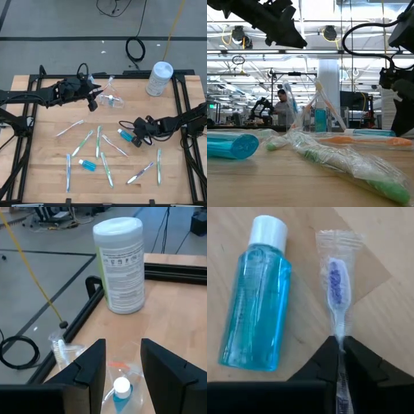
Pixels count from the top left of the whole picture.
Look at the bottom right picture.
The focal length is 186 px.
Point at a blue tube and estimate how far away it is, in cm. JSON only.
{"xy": [256, 293], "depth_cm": 10.3}
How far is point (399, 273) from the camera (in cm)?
11.5
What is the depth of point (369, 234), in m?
0.123
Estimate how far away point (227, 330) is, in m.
0.103
